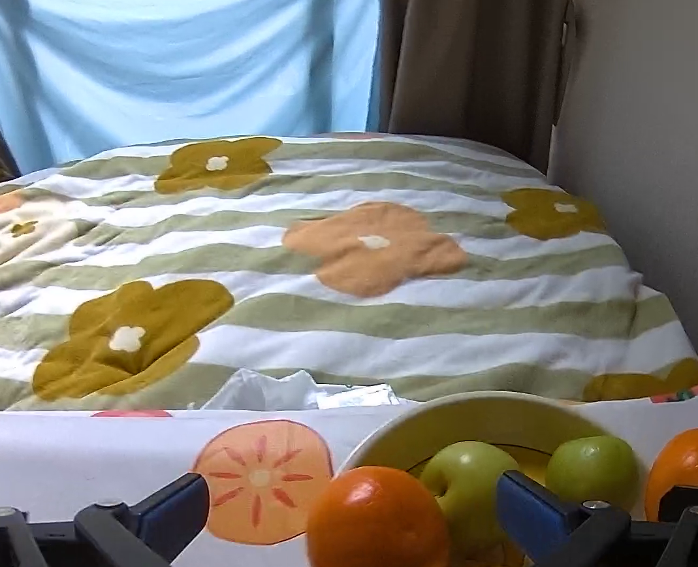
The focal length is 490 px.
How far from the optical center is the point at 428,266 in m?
0.766

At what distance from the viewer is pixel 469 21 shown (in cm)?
117.0

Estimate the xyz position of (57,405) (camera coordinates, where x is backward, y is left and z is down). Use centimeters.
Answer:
(-52.3, 37.2, 14.0)

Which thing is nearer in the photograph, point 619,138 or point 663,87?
point 663,87

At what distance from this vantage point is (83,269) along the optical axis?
0.770 meters

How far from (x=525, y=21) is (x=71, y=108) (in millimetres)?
1371

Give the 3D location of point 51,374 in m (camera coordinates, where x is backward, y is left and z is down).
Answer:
(-0.574, 0.412, 0.109)

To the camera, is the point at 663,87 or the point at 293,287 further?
the point at 663,87

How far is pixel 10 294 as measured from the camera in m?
0.717

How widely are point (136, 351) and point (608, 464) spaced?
1.879ft

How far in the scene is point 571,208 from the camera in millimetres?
930

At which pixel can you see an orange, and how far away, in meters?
(376,537), 0.160 meters

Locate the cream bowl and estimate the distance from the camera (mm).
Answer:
(464,411), 261 mm

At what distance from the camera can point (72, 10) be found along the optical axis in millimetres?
1132

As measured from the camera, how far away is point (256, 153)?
108.0 centimetres

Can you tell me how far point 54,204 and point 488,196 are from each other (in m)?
0.944

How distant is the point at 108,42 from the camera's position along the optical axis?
4.012 ft

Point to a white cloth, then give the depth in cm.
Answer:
[34,458], 25.4 cm

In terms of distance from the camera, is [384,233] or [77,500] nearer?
[77,500]

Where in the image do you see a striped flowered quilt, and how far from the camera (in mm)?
[262, 260], 756 mm

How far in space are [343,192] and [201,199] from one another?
0.284 meters
